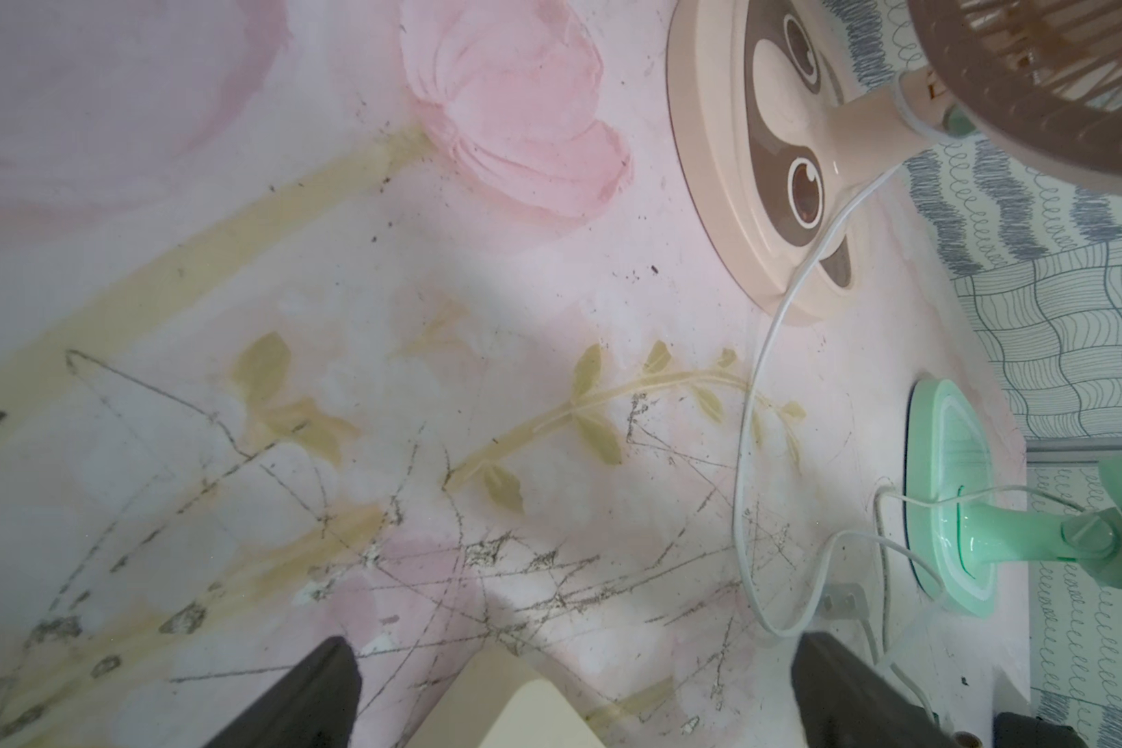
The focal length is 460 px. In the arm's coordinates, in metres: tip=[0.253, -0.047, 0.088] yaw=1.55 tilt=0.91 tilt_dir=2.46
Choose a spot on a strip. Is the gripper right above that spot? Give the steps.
Strip: at (520, 746)
Where the gripper would land: (444, 604)
Offset right in the picture ≈ 0.014 m
Offset up in the picture ≈ -0.033 m
Picture right, in the arm's axes = (cos(yaw), sin(yaw)) = (cos(1.55), sin(1.55)) = (0.021, 1.000)
Picture up, in the arm's axes = (-sin(yaw), cos(yaw)) = (-1.000, 0.021)
Move = offset right × picture right + offset up × picture up = 0.014 × (0.021, 1.000) + (-0.033) × (-1.000, 0.021) = (0.033, 0.013) m
Goal = tip + move = (0.253, -0.047) + (0.033, 0.013) = (0.286, -0.034) m
Distance to move = √(0.033² + 0.013²) = 0.035 m
Lined up (within 0.02 m)? 0.035 ≥ 0.02, so no
